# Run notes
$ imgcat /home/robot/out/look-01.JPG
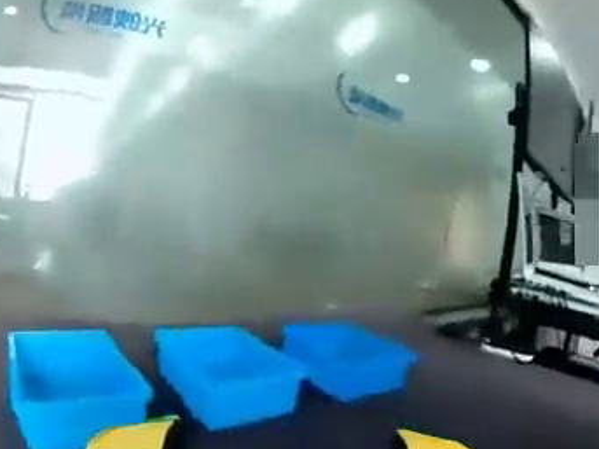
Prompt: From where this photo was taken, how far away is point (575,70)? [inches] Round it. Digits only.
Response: 80

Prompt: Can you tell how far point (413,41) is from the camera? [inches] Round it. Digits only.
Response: 38

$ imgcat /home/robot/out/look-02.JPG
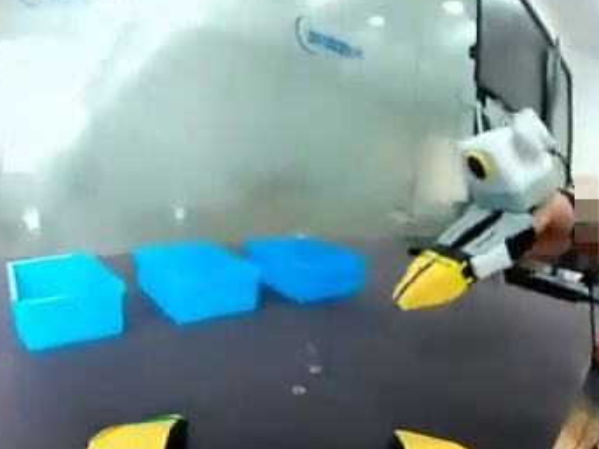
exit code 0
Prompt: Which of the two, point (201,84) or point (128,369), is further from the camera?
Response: point (201,84)

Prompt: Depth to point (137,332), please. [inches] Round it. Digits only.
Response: 13

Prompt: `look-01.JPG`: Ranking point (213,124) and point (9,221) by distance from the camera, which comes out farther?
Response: point (213,124)

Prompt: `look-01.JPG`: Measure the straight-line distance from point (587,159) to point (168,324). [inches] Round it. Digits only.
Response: 54

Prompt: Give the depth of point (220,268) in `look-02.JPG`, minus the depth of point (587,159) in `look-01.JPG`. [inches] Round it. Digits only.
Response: -20

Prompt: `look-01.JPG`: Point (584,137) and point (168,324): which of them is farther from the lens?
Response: point (584,137)

